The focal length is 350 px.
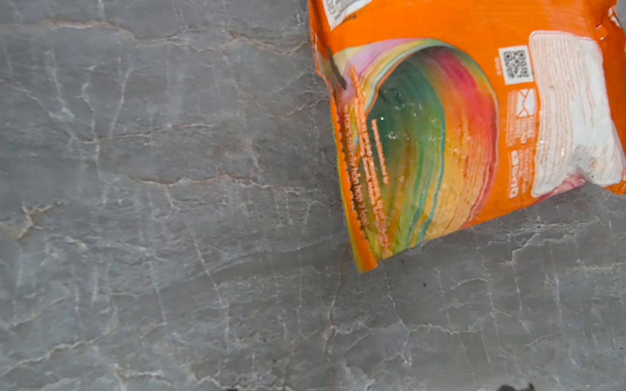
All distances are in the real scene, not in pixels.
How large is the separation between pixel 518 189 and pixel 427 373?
0.078 m

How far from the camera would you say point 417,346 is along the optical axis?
138 mm

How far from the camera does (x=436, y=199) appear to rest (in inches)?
4.43

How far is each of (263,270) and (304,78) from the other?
0.076m

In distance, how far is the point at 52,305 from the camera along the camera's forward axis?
13.0 cm

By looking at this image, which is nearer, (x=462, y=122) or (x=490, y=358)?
(x=462, y=122)

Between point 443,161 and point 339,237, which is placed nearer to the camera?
point 443,161

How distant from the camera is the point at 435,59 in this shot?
0.110 metres

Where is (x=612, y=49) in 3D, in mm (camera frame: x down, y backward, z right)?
(-60, -138, 132)

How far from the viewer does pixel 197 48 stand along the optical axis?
5.84 inches

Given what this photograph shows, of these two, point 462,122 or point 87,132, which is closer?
point 462,122

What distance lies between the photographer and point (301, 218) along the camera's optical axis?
14.1 centimetres

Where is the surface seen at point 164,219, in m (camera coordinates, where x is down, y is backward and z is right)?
(0.009, -0.137, -0.052)

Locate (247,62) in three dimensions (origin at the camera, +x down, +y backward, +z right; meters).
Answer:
(-0.050, -0.149, -0.024)

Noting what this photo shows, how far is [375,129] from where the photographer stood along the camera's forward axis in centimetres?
11.2

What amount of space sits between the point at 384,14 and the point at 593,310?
0.156 metres

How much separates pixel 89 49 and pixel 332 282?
4.74 inches

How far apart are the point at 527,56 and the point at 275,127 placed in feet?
0.313

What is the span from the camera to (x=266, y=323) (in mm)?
134

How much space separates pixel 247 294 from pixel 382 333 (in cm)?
5.5

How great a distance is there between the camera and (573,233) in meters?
0.152
